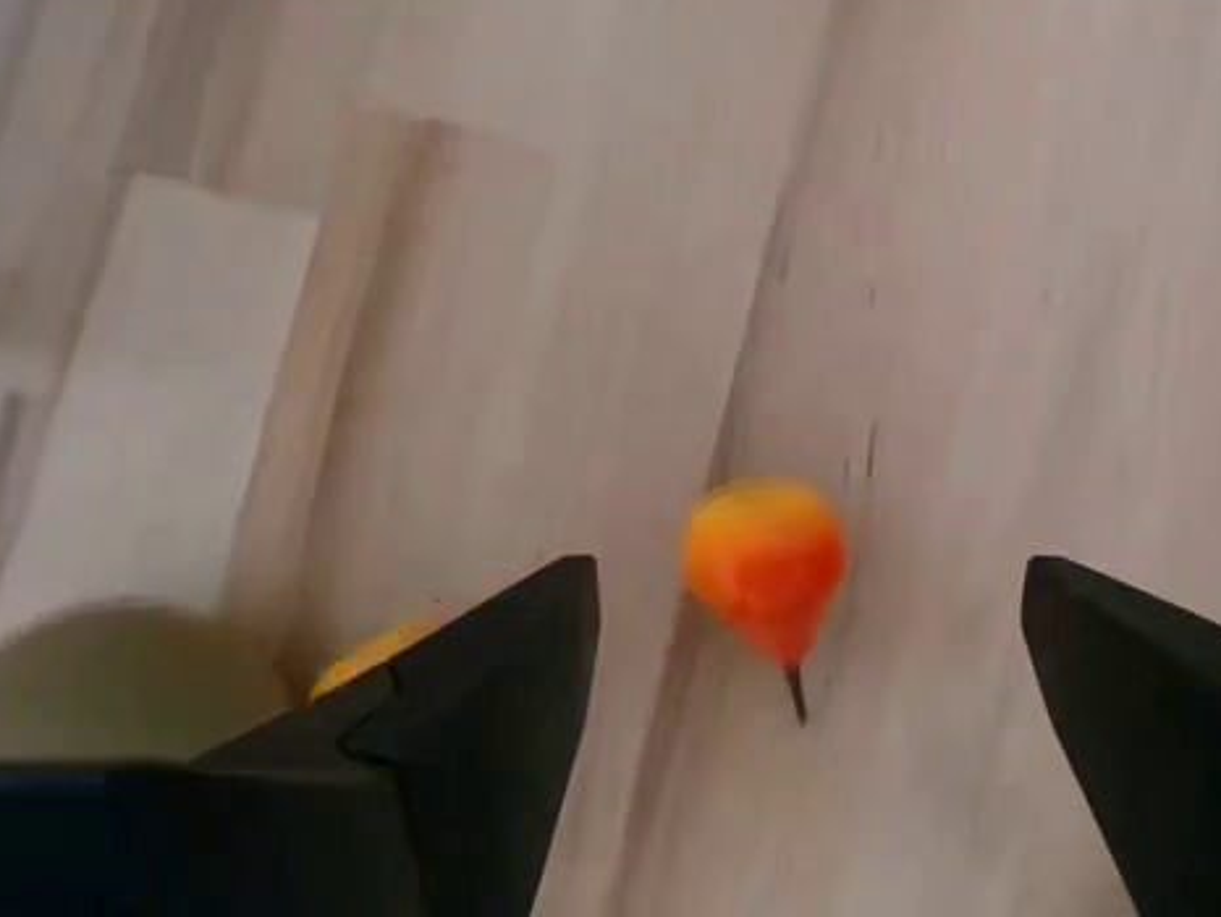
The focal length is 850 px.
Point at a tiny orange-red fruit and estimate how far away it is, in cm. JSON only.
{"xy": [763, 561], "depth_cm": 14.6}
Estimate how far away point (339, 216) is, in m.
0.173
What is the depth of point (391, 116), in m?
0.175
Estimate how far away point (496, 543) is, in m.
0.170
